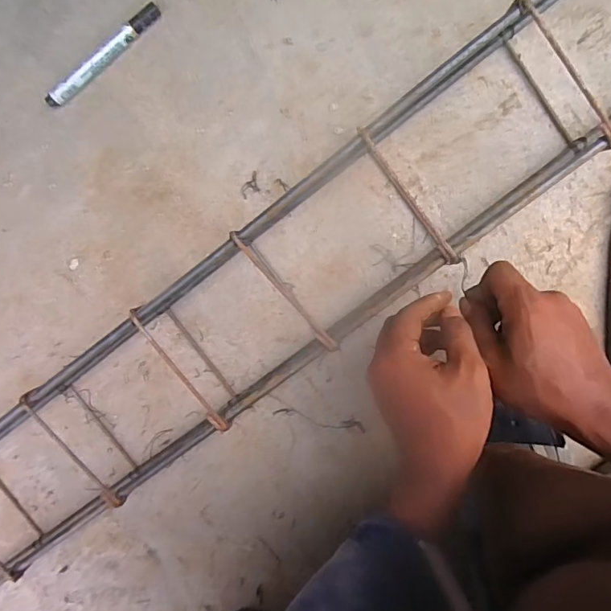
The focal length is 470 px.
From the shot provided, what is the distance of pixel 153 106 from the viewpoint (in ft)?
1.541

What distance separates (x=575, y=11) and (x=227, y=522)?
2.094 feet

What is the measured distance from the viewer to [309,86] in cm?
45.6

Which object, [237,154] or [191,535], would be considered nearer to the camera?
[237,154]

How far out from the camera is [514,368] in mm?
344

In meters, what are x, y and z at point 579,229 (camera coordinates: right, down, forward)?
(0.271, -0.075, 0.462)

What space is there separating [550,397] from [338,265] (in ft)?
0.758

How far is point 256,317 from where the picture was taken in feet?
1.610

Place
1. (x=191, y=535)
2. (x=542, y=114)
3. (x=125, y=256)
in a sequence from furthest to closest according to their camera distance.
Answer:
1. (x=191, y=535)
2. (x=125, y=256)
3. (x=542, y=114)

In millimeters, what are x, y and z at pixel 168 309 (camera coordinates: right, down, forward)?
(-148, 5, 502)

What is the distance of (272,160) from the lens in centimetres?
47.1

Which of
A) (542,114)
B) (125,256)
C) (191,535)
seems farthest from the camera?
(191,535)

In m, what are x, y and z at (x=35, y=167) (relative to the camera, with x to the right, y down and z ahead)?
(-0.286, -0.146, 0.493)

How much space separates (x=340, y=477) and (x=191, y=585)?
0.229 meters

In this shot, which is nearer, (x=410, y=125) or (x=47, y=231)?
(x=410, y=125)

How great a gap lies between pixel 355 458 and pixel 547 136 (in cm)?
38.2

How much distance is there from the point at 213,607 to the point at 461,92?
63.5 cm

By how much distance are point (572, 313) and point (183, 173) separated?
0.379 meters

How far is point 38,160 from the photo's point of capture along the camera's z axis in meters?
0.492

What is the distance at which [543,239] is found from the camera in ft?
1.529

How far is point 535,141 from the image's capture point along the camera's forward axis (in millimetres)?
452

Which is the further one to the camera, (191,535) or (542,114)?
(191,535)

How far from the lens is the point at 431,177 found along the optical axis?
1.525ft
